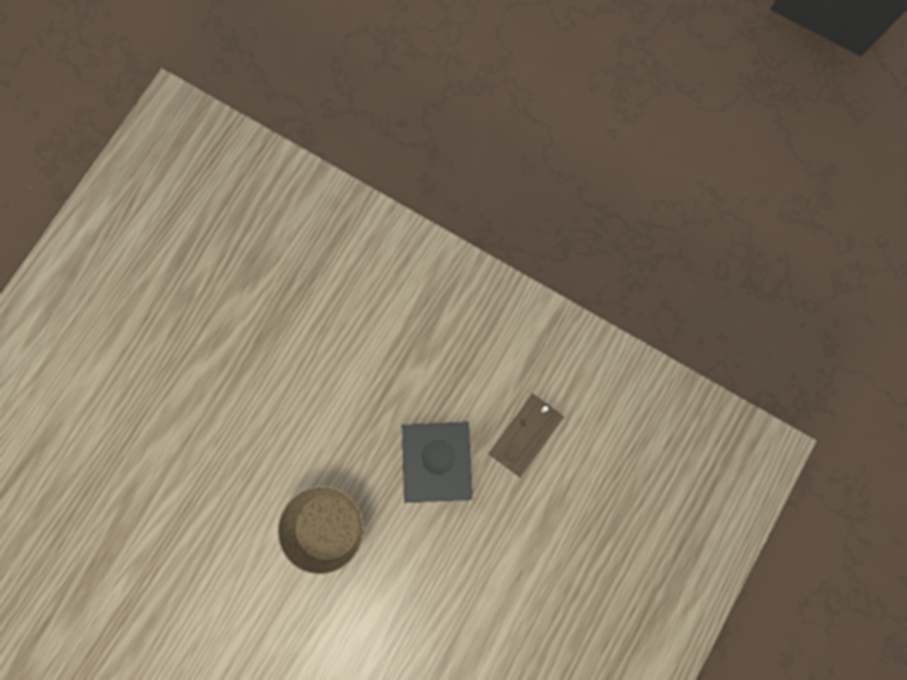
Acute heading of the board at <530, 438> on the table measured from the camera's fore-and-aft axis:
35 degrees
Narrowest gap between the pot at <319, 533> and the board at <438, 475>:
6 cm
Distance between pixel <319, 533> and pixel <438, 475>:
19 cm
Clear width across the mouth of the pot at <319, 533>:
12 cm
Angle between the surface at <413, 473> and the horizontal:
0 degrees
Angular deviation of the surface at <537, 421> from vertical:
90 degrees
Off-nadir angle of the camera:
10 degrees
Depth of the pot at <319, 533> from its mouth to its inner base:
6 cm
